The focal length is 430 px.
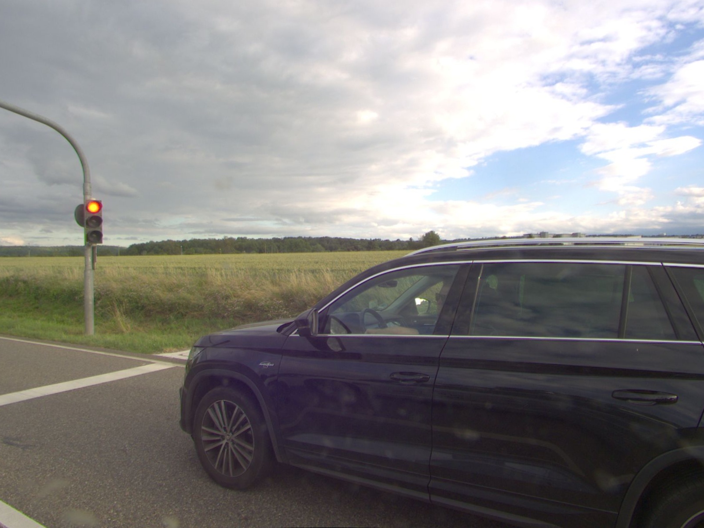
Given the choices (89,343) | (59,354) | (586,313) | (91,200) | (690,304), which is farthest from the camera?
(91,200)

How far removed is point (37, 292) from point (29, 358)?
14318mm

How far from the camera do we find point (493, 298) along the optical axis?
237 cm

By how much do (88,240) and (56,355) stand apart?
13.1 ft

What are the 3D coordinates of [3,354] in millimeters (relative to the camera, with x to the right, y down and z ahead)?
(-6720, 1676, 7925)

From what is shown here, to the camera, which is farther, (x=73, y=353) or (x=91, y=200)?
(x=91, y=200)

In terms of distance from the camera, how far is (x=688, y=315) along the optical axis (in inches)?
75.3

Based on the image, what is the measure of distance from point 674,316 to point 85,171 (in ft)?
41.8

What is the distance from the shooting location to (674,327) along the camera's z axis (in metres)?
2.09

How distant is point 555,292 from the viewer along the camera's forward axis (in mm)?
2263

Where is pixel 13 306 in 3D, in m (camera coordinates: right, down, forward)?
(-15.23, 1.85, 18.57)

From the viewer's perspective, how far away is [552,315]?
7.13ft

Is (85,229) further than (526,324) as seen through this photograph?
Yes

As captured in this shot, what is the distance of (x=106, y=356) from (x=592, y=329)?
8184 mm

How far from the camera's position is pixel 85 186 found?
1113 centimetres

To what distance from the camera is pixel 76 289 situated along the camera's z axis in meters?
17.5

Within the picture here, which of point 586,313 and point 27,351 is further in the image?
point 27,351

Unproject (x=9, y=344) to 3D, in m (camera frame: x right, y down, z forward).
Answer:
(-7.61, 1.71, 9.14)

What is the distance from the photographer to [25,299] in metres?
18.9

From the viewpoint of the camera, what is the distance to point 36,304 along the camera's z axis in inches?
716

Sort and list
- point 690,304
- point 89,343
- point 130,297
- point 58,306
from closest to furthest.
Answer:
1. point 690,304
2. point 89,343
3. point 130,297
4. point 58,306

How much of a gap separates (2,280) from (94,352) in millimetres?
18139

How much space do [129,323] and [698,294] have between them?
43.2ft
